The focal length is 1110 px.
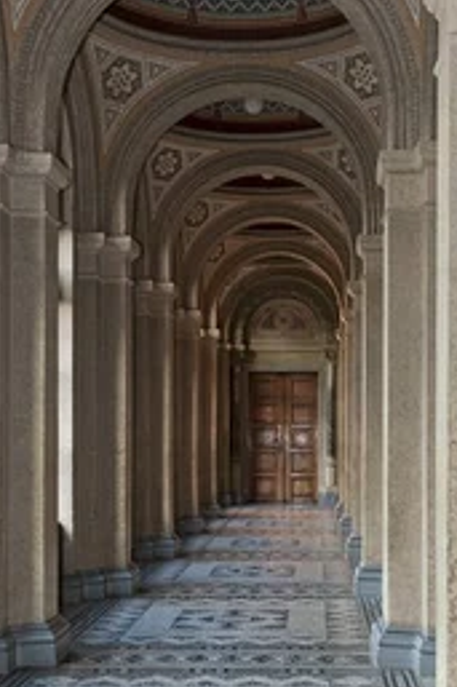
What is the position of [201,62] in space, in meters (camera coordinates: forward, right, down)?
(12.02, -0.28, -2.97)

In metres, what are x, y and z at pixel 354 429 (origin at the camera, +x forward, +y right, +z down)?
(17.00, 1.94, 1.32)

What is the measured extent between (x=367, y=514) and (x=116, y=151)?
4.73 meters

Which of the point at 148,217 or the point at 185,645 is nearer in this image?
the point at 185,645

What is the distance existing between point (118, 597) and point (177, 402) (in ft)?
22.6

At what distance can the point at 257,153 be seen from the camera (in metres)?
15.6

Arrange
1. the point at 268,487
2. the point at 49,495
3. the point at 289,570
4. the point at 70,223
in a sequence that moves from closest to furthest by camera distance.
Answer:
1. the point at 49,495
2. the point at 70,223
3. the point at 289,570
4. the point at 268,487

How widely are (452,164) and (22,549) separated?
484cm

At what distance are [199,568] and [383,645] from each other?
642 cm

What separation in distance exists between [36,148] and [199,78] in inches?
169

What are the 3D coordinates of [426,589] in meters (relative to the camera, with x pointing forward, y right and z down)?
(7.76, 1.41, 1.75)

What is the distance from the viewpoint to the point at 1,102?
8140mm

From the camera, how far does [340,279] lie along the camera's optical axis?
22796 millimetres

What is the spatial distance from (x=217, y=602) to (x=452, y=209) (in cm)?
758

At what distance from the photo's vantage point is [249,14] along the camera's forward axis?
11885mm

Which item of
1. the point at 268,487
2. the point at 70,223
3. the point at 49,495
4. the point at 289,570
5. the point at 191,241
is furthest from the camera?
the point at 268,487

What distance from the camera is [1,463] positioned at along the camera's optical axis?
26.2 ft

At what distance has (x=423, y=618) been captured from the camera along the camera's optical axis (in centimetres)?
784

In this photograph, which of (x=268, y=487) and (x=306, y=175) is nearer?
(x=306, y=175)

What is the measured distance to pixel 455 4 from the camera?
4.59 m

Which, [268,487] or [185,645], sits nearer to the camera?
[185,645]

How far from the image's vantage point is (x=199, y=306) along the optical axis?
69.9 ft

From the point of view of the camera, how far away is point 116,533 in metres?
12.0
